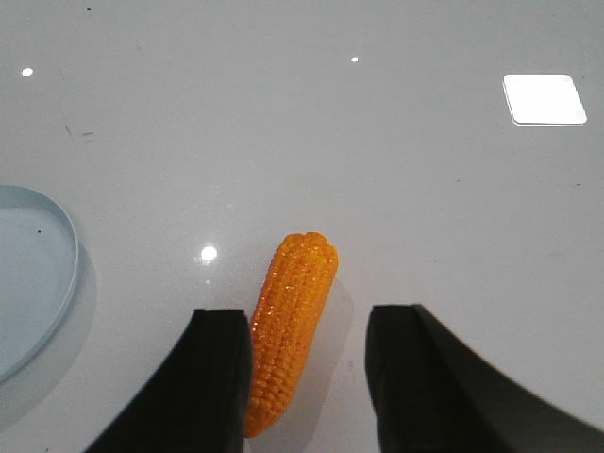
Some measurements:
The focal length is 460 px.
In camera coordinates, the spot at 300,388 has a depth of 0.315 metres.
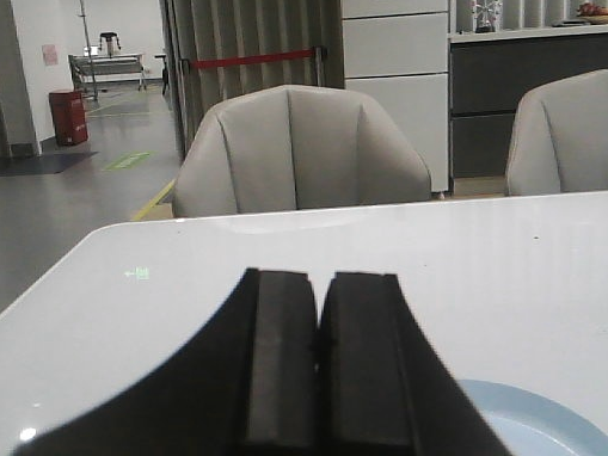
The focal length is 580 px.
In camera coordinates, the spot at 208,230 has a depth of 0.868 metres.
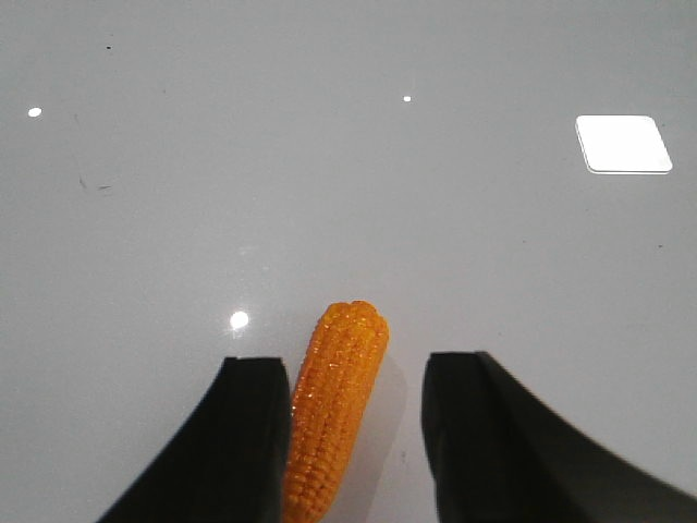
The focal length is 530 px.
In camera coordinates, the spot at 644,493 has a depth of 0.070 metres.
